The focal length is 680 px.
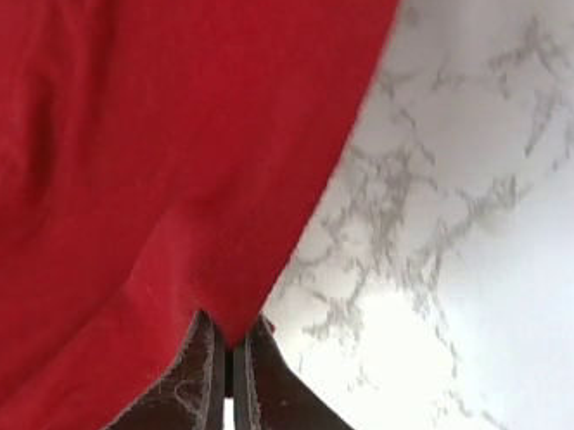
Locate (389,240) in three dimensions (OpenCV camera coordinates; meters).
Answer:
(0.045, 0.012, 0.305)

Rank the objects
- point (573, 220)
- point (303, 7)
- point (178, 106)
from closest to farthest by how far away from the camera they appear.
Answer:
point (573, 220) < point (303, 7) < point (178, 106)

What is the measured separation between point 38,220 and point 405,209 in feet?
0.69

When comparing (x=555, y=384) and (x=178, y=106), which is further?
(x=178, y=106)

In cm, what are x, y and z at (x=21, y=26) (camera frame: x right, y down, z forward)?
(-15.7, -11.1, 39.0)

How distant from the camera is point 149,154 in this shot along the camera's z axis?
351 millimetres

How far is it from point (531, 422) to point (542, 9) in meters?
0.17

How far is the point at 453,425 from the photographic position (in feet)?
0.98

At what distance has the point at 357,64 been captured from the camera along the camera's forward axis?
0.979 feet

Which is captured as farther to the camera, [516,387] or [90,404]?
[90,404]

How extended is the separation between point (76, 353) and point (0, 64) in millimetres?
181

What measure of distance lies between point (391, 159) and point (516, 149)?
0.169 feet

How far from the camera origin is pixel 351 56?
0.30 meters

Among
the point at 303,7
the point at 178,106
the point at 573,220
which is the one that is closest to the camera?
the point at 573,220

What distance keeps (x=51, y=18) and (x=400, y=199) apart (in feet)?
0.73

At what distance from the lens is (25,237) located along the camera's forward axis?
385mm

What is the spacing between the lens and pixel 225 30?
0.33 meters

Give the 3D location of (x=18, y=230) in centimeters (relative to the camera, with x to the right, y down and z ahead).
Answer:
(-15.7, 0.9, 38.5)

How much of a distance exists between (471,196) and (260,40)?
120mm

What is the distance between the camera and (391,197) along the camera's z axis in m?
0.30

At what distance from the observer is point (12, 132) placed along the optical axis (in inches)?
15.16

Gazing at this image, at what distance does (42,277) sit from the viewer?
37.7cm
